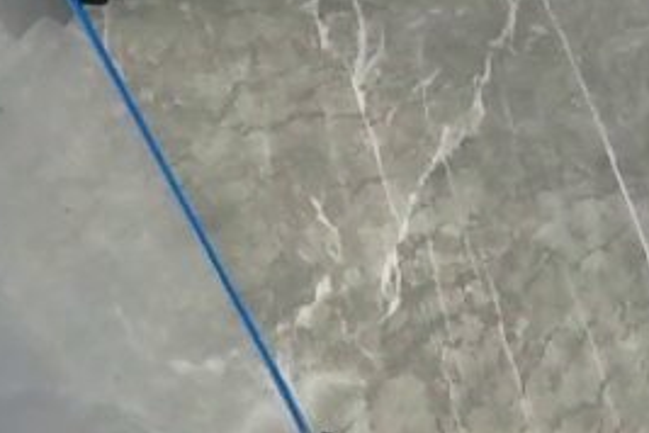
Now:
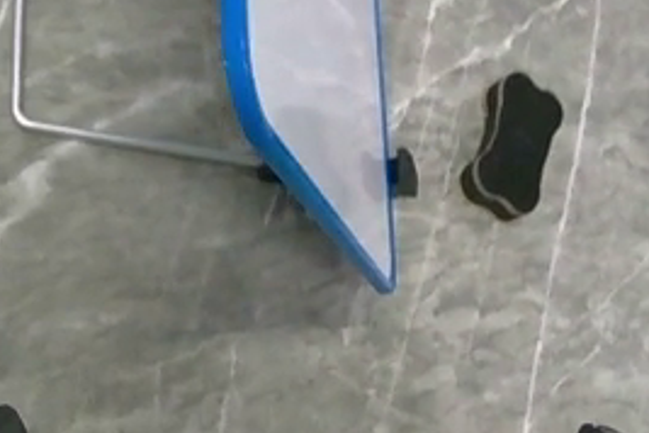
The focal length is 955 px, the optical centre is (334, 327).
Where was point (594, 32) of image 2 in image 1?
[567, 53]
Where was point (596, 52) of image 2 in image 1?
[584, 79]
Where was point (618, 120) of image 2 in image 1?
out of view
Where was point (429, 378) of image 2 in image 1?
out of view
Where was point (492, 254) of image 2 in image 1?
out of view
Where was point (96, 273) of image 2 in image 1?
out of view
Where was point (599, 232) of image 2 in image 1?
out of view
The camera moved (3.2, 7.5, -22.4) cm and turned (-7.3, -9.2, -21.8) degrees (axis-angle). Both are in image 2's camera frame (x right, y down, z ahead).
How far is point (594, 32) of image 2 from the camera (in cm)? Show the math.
In image 1: (567, 53)
Lens distortion: small
Corrected for the turn = (567, 53) rotated by (7.3, 9.2, 21.8) degrees = (869, 47)
Shift in x = 869 - 594 = 275 px
Pixels from centre = 869 - 334 = 535 px
Depth = (focal length × move right - pixels from centre × move ahead) / shift = (955 × 3.2 - 535 × (-22.4)) / 275 = (3056 - (-11984)) / 275 = 15040 / 275 = 54.7 cm
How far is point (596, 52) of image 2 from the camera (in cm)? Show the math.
In image 1: (584, 79)
Lens distortion: small
Corrected for the turn = (584, 79) rotated by (7.3, 9.2, 21.8) degrees = (875, 81)
Shift in x = 875 - 596 = 279 px
Pixels from centre = 875 - 334 = 541 px
Depth = (focal length × move right - pixels from centre × move ahead) / shift = (955 × 3.2 - 541 × (-22.4)) / 279 = (3056 - (-12118.4)) / 279 = 15174.4 / 279 = 54.4 cm
